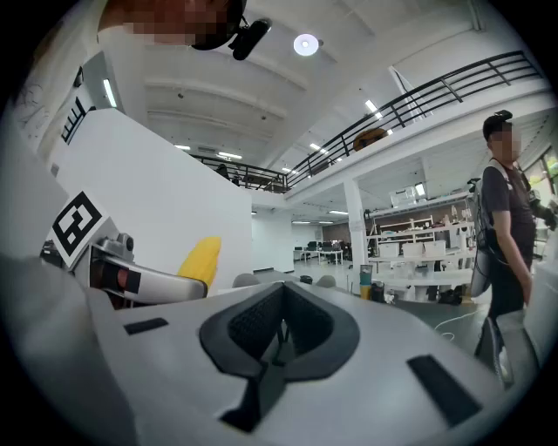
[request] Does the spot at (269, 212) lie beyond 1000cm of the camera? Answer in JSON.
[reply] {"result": false}
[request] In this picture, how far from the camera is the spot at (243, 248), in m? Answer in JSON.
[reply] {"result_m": 2.05}
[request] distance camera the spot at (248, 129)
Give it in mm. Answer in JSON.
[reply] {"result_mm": 5242}
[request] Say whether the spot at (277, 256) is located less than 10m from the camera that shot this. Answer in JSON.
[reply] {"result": true}
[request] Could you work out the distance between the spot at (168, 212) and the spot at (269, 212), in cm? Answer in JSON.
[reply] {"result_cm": 427}
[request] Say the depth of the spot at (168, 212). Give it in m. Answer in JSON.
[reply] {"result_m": 1.44}
